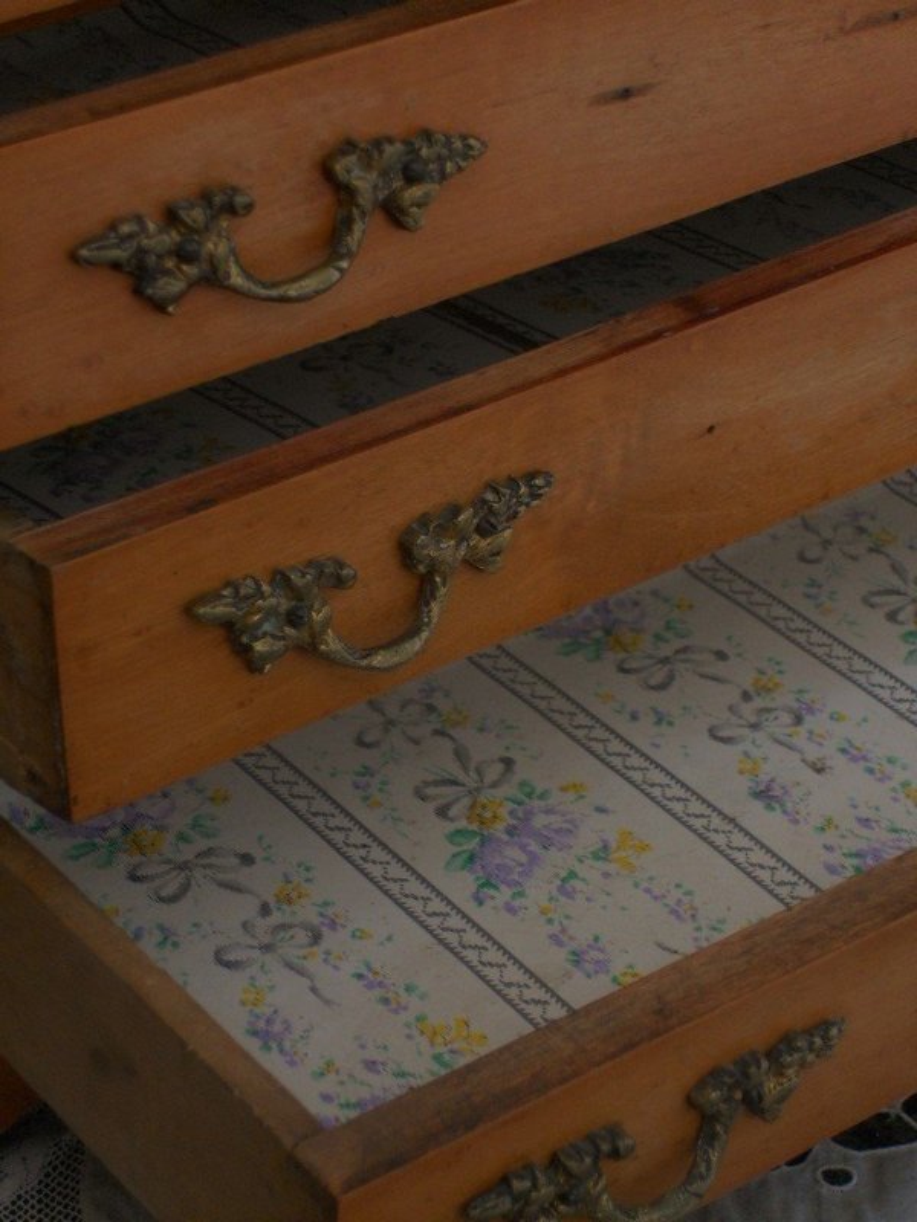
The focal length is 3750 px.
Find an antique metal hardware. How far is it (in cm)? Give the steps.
Pixel: (214, 208)
Opposite edges: (77, 260), (483, 150)
Apparent span = sqrt((483 - 77)^2 + (260 - 150)^2) = 421 px
Real span ≈ 12.0 cm
Distance from the camera = focal length * real span / apparent span = 3750 * 12.0 / 421 = 106.9 cm
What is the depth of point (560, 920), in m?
1.158
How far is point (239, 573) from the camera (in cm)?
108.0
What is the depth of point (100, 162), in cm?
102.0
